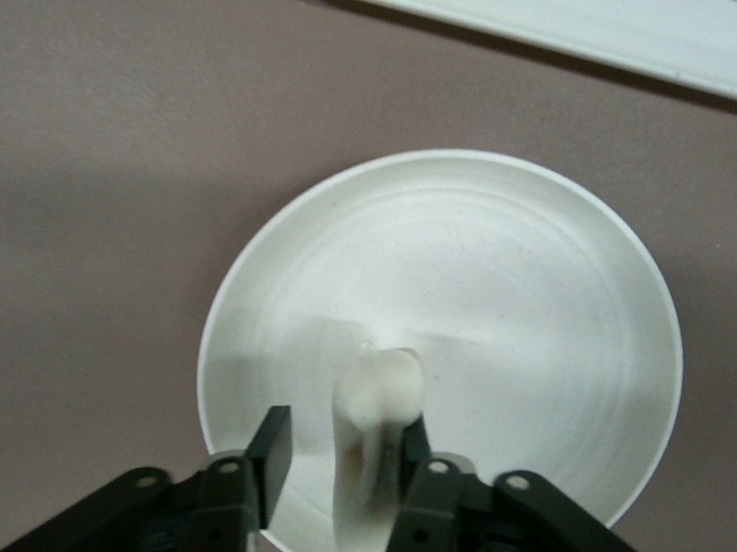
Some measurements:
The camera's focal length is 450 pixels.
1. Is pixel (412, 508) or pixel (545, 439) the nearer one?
Pixel (412, 508) is closer.
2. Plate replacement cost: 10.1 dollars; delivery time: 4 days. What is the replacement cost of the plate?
The plate's replacement cost is 10.1 dollars.
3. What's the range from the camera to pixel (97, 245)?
7.4in from the camera.
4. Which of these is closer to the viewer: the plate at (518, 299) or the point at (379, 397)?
Closer: the point at (379, 397)
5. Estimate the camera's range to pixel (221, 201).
Estimated at 7.3in.
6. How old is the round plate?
Can't tell from the photo.
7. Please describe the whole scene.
A round white plate sits on a plain brownish-grey surface, with a black two-fingered gripper reaching in from the bottom. A blurry, off-white, elongated object with a rounded end is between the fingers, over the plate. Part of a white item with a straight edge shows in the top right corner.
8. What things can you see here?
A round white plate, a blurry off-white object by the gripper, black gripper fingers, and a white straight-edged item on a brownish surface.
